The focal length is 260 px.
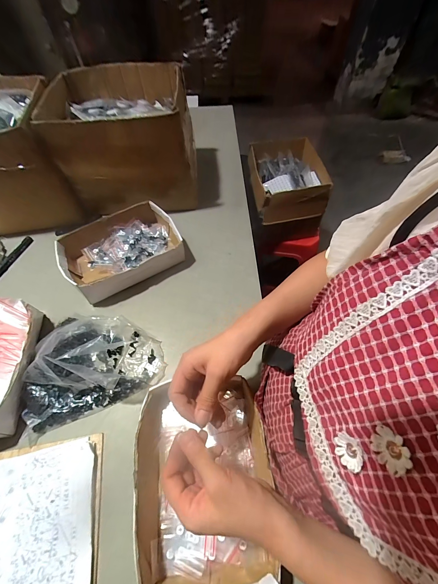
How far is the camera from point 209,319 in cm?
52.9

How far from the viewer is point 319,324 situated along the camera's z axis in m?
0.247

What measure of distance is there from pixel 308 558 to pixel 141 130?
694 millimetres

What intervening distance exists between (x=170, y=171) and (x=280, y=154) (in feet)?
2.028

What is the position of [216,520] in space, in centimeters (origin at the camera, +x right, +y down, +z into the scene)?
(-0.3, 22.0, 24.7)

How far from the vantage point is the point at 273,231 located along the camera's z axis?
98.6 cm

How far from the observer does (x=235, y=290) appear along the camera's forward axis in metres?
0.568

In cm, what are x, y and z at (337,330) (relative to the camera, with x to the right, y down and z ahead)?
(10.3, 3.4, 22.2)

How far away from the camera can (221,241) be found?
648 millimetres

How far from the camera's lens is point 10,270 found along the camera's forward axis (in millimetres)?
624

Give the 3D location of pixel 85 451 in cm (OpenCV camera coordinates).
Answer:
(-21.3, 25.4, 40.8)

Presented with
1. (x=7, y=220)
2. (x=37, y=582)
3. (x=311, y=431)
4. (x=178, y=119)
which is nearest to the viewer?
(x=311, y=431)

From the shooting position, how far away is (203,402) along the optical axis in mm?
310

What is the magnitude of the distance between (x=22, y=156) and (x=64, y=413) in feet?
1.729

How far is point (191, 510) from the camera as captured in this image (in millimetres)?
257

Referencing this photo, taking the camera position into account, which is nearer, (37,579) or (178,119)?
(37,579)

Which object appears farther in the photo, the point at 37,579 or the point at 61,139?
the point at 61,139

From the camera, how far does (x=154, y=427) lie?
39.3cm

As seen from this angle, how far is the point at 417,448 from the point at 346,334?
0.084 metres

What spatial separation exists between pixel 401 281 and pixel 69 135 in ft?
2.167

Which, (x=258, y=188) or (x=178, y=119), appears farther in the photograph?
(x=258, y=188)

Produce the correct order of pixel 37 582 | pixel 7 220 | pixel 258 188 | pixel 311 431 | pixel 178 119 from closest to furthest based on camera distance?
pixel 311 431 → pixel 37 582 → pixel 178 119 → pixel 7 220 → pixel 258 188

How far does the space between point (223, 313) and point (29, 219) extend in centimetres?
56.8
